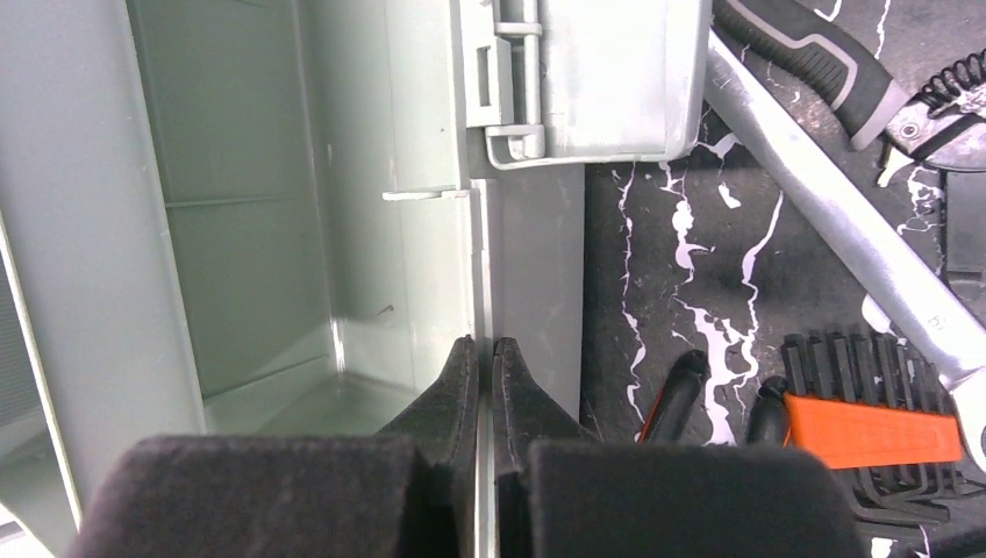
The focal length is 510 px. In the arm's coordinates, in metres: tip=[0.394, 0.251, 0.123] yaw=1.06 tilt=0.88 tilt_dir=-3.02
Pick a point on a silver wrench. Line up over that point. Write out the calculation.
Silver wrench: pixel (912, 295)
Where the gripper would land: (618, 287)
Gap right in the picture ≈ 0.106 m
Gap up in the picture ≈ 0.010 m
Picture right, in the arm's axes = (cos(yaw), sin(yaw)) = (cos(1.06), sin(1.06)) = (0.489, 0.872)
Picture up, in the arm's axes = (-sin(yaw), cos(yaw)) = (-0.872, 0.489)
Move = gap right × picture right + gap up × picture up = 0.106 × (0.489, 0.872) + 0.010 × (-0.872, 0.489) = (0.043, 0.097) m
Target = tip + move = (0.394, 0.251) + (0.043, 0.097) = (0.437, 0.348) m
Distance to move = √(0.043² + 0.097²) = 0.106 m
Lined up already (within 0.02 m)? 0.106 ≥ 0.02, so no
